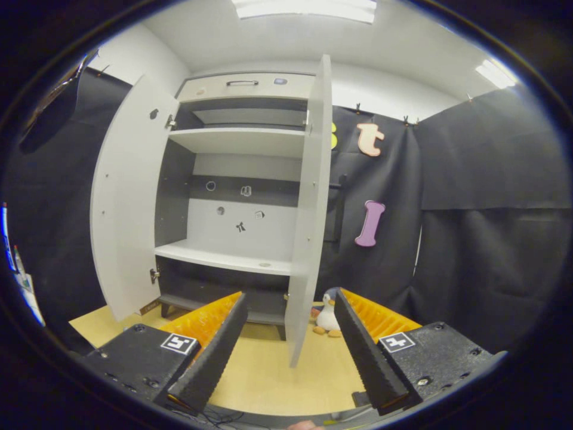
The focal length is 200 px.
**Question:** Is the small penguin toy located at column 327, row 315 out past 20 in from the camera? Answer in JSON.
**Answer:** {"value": true}

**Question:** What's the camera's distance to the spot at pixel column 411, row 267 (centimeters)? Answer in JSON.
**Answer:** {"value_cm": 102.6}

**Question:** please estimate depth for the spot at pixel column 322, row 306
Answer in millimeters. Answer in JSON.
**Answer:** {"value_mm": 739}

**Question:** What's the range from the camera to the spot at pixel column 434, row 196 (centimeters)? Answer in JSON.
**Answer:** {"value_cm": 88.9}

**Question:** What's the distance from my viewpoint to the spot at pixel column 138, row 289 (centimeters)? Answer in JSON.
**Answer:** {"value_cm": 41.4}

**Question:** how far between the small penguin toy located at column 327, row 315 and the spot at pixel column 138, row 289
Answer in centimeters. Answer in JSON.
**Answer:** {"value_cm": 72.5}

